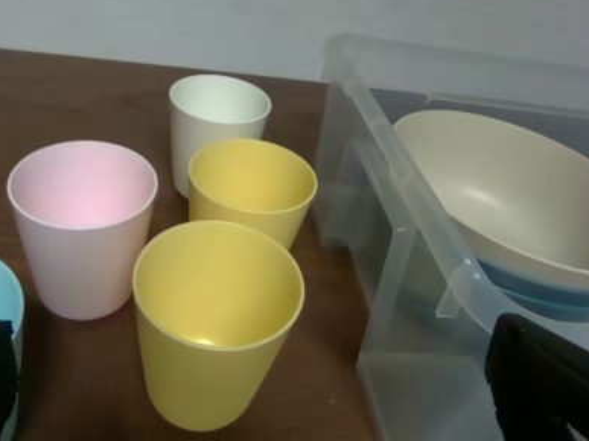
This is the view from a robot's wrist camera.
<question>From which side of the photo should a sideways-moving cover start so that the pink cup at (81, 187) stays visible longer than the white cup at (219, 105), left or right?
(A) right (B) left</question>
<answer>(A) right</answer>
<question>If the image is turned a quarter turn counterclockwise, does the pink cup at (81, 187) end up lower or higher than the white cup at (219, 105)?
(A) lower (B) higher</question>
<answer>(A) lower</answer>
